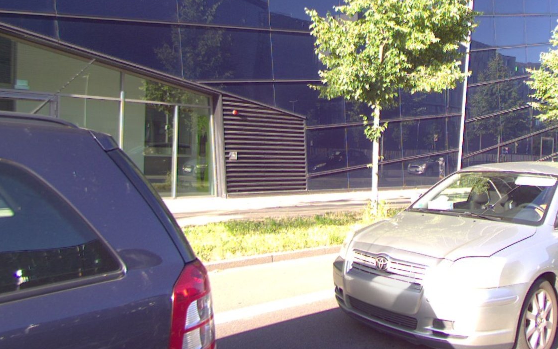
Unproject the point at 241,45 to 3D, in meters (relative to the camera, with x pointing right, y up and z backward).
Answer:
(-0.95, 3.26, -13.04)

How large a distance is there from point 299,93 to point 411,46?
5477 mm

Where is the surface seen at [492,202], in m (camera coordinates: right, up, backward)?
(2.13, -0.27, -4.85)

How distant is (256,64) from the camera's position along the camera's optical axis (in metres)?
13.4

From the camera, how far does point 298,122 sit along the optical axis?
47.2 feet

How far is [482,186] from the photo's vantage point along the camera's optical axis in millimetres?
5444

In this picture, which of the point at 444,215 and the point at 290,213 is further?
the point at 290,213

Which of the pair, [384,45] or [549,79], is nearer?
[384,45]

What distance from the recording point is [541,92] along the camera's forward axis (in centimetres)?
1642

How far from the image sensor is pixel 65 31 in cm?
1057

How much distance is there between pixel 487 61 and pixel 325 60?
1198 centimetres

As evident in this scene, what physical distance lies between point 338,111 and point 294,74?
203 centimetres

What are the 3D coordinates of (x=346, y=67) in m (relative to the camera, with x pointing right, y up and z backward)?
(1.29, 1.96, -9.32)

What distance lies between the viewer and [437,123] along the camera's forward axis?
59.8 feet

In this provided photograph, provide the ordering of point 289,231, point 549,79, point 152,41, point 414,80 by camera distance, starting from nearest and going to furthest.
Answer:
1. point 289,231
2. point 414,80
3. point 152,41
4. point 549,79

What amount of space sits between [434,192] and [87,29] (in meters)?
8.63

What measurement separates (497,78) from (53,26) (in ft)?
56.3

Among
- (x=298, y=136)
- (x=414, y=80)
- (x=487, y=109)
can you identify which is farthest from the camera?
(x=487, y=109)

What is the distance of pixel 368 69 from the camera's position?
10231 millimetres

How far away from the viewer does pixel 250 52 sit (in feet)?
43.3

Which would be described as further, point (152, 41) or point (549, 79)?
point (549, 79)

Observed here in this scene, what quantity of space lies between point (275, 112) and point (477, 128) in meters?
10.2

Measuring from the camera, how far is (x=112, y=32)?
11.1 m
